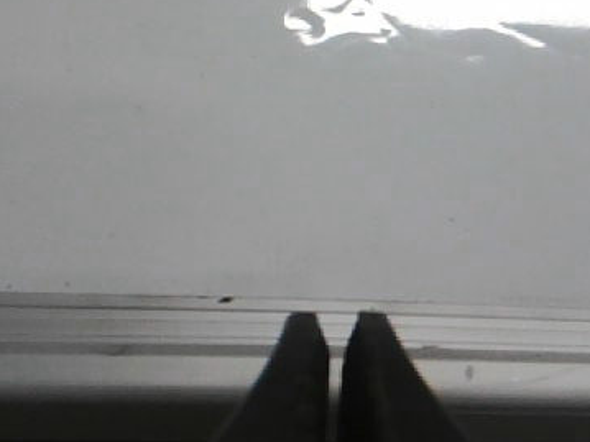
Is the spot at (27, 214) or is the spot at (375, 385) the farther one from the camera? Reply in plain English.
=> That's the spot at (27, 214).
Does the spot at (268, 140) lie farther from the camera than the spot at (419, 431)?
=> yes
What's the camera's distance to the spot at (562, 107)? Reply in plain English.
=> Depth: 7.0 in.
what is distance between the spot at (178, 405) and the spot at (268, 140)
Reply in plain English.
=> 2.2 in
Work out how far the spot at (178, 405) is from the camera's viewpoint. Reply in plain English.
=> I'd estimate 6.0 in.
More than 4 in between the camera and the spot at (262, 142)?
=> yes
I need the actual distance from the spot at (262, 142) to the spot at (419, 431), not the on-screen one. Reply in plain English.
=> 3.8 in
Distance from the spot at (375, 385) to the spot at (27, 214)? Reply in plain English.
=> approx 3.8 in
